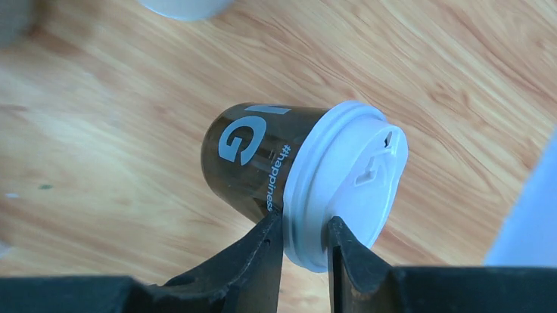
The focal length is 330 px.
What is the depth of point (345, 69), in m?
0.332
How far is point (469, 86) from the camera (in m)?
0.374
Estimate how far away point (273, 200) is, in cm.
14.8
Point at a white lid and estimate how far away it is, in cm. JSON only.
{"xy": [341, 184], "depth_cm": 13.8}
